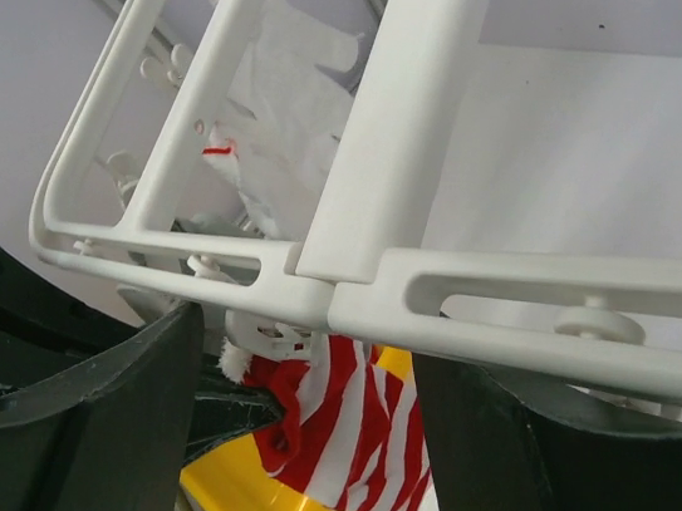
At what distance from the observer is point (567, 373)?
0.258 feet

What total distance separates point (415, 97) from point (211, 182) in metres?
0.657

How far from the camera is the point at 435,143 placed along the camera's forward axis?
0.389ft

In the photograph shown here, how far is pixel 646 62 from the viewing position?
0.568 metres

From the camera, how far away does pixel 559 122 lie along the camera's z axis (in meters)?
0.586

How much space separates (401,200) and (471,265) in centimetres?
2.7

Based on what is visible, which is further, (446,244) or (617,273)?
(446,244)

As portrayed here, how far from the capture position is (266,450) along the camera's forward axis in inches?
7.29

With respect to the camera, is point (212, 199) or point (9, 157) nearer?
point (9, 157)

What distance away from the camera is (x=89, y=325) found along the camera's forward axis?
171mm

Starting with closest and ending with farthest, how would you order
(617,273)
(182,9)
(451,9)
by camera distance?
(617,273), (451,9), (182,9)

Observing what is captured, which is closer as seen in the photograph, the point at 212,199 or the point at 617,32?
the point at 617,32

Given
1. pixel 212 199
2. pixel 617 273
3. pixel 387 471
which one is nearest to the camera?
pixel 617 273

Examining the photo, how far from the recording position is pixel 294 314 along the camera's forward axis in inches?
4.29

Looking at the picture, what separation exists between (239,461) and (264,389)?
1.403 ft

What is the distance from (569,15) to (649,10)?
0.092 metres

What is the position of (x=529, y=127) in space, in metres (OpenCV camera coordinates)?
(0.230, -0.157, 0.606)

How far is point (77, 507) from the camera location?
69mm

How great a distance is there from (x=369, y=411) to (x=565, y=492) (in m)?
0.157

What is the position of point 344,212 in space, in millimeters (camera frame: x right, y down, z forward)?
(1, -10, 115)

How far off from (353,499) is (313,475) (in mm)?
44

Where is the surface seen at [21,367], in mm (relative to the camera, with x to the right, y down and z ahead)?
(-99, 35, 147)

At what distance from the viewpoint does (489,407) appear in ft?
0.277
